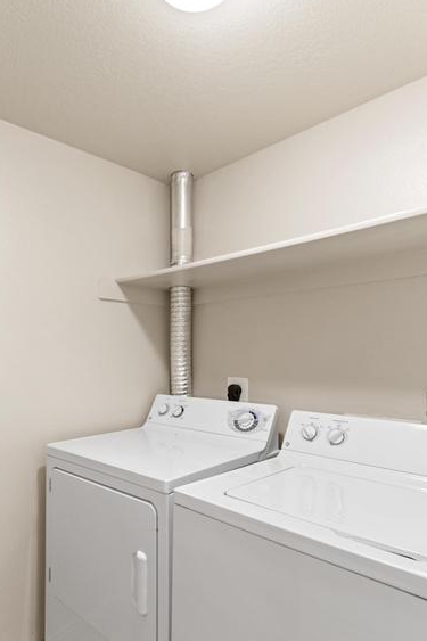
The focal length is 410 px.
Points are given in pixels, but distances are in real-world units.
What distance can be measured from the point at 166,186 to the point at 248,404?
4.44ft

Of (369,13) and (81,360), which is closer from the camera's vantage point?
(369,13)

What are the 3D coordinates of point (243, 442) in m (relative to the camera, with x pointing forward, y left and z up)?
(1.66, -0.12, -0.50)

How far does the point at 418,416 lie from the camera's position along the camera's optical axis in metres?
1.49

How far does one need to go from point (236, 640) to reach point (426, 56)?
1.84 m

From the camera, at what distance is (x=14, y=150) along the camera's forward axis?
1756mm

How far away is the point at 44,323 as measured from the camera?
179 centimetres

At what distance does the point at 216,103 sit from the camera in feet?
5.53

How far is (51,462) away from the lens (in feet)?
5.17

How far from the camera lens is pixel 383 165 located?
1651 mm

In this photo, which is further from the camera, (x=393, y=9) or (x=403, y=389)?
(x=403, y=389)

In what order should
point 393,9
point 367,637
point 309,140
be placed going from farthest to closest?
point 309,140 → point 393,9 → point 367,637

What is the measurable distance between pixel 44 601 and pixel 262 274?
1705mm

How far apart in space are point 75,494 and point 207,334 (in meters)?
1.05

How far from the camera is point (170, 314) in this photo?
228cm

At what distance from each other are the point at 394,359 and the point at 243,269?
2.28 feet

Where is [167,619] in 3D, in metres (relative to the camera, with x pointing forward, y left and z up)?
(1.11, 0.13, -0.86)

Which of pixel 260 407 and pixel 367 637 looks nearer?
pixel 367 637

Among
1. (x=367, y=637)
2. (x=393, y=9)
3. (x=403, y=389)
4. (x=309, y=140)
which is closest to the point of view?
(x=367, y=637)

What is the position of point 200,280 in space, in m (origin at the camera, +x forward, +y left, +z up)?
(2.04, 0.06, 0.19)

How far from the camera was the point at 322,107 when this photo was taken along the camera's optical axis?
5.70 ft

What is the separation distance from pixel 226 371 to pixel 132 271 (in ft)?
2.33

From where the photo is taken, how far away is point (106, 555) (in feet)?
4.25
